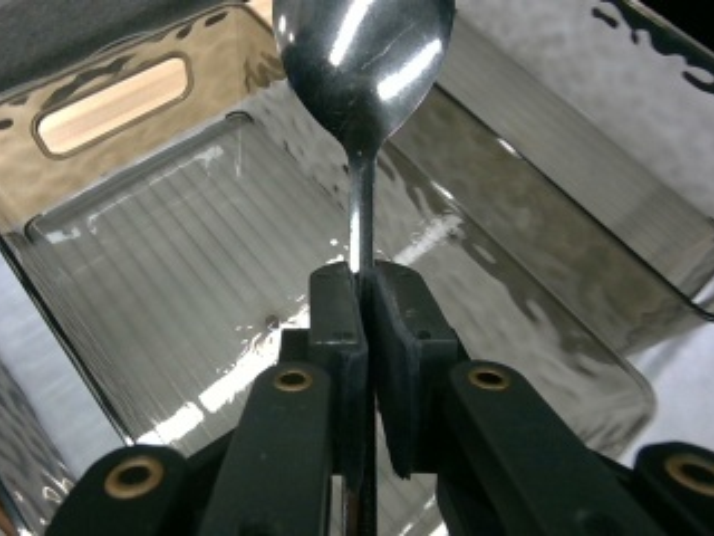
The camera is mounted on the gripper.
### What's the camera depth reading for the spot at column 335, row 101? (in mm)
85 millimeters

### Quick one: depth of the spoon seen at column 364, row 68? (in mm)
85 millimeters

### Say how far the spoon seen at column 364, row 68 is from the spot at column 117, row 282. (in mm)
204 millimeters

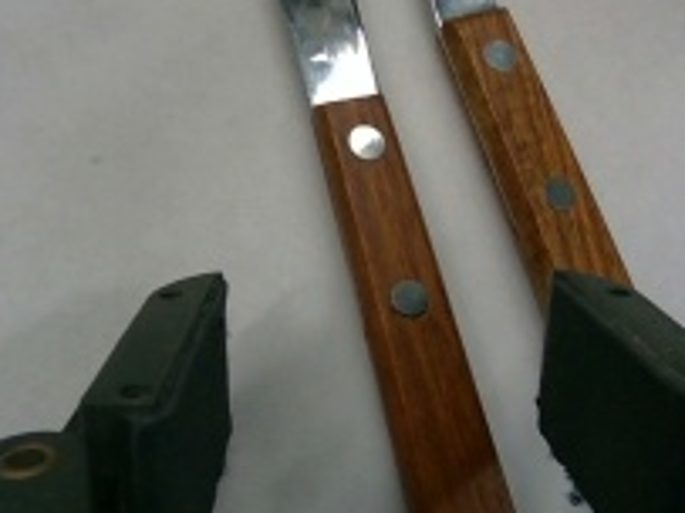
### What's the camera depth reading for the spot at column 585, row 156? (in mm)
141 millimeters

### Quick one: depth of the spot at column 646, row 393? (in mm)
76 millimeters

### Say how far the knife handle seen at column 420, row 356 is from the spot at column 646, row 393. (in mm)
45 millimeters

